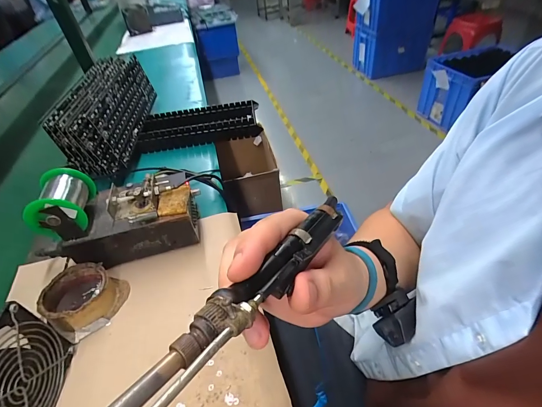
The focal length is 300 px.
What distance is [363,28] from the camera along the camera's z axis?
2.310 meters

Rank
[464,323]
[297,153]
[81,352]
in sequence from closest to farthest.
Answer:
[464,323], [81,352], [297,153]

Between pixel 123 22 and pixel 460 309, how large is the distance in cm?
215.3

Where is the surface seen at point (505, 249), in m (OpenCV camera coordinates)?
(0.174, 0.034, 0.222)

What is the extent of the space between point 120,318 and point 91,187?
0.650 feet

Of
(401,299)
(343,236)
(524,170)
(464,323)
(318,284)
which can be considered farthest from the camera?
(343,236)

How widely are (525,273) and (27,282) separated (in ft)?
2.033

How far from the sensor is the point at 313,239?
0.193m

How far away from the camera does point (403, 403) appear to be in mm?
303

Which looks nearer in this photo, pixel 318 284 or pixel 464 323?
pixel 318 284

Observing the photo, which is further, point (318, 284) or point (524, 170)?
point (524, 170)

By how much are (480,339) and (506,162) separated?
14.3 cm

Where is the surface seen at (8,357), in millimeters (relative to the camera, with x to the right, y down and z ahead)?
(-250, 146, 282)

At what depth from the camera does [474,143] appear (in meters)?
0.266

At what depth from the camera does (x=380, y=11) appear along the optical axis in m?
2.019

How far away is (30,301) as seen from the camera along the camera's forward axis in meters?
0.461

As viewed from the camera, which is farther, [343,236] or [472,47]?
[472,47]

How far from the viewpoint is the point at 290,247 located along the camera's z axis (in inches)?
7.27

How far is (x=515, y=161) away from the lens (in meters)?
0.232

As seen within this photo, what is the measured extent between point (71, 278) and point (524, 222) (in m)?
0.523

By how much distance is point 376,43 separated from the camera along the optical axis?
224.8 cm

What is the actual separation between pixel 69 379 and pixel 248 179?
2.905 feet

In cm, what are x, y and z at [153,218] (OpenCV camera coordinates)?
(-17.0, 2.1, 42.8)
